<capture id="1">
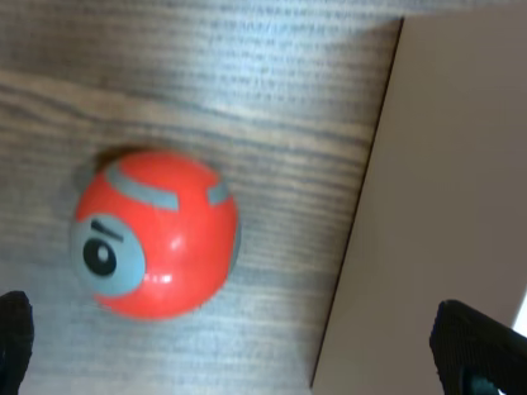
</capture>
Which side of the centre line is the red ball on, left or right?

left

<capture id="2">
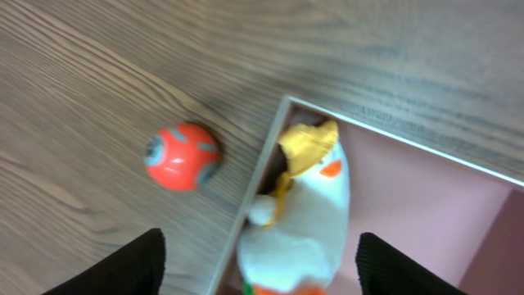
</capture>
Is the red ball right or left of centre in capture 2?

left

